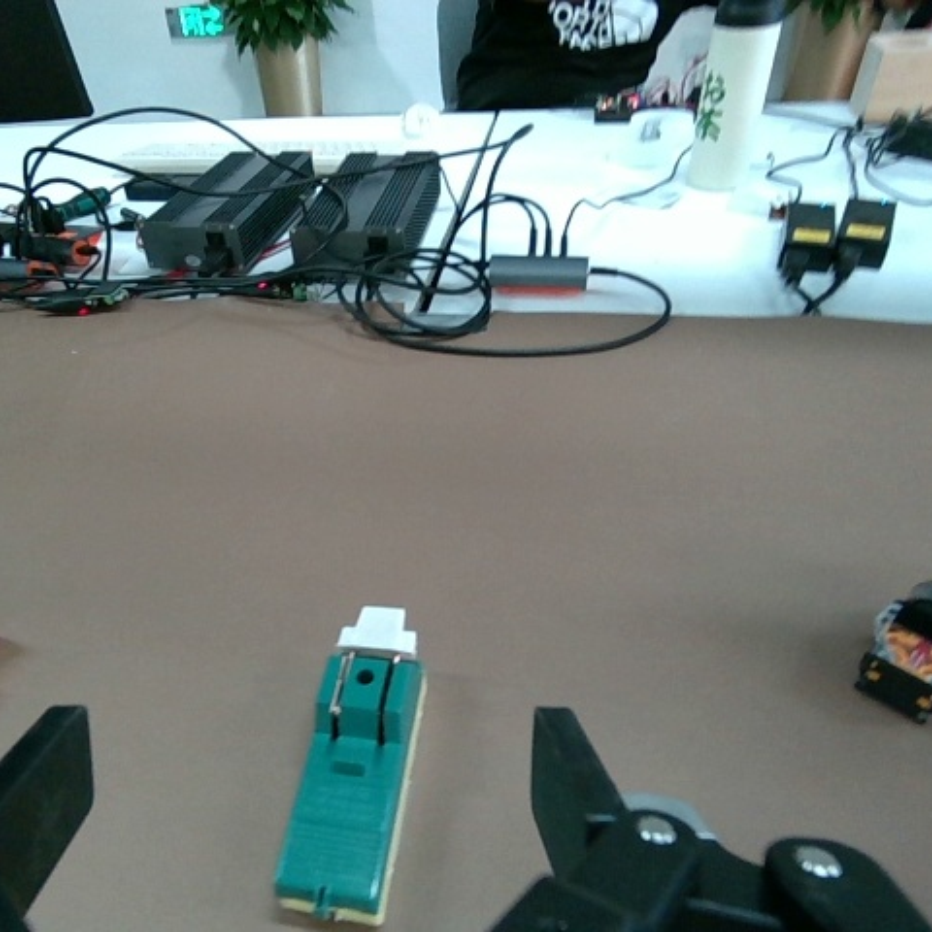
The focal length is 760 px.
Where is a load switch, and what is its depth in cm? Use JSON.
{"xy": [354, 793], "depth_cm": 32.7}
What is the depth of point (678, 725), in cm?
37.2
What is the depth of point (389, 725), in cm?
34.0
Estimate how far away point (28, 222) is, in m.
0.89
